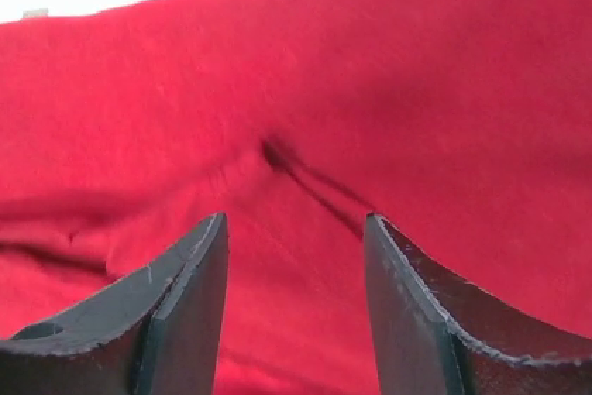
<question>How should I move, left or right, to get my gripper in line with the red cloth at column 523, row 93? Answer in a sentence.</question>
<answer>With the gripper as reference, the red cloth at column 523, row 93 sits to the right.</answer>
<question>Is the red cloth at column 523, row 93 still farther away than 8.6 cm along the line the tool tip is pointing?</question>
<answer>no</answer>
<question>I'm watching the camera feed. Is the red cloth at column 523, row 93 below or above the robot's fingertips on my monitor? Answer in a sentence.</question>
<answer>In the picture, the red cloth at column 523, row 93 is above the robot's fingertips.</answer>
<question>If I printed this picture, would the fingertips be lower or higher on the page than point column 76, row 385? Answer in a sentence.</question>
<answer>In the picture, the fingertips appear higher than point column 76, row 385.</answer>
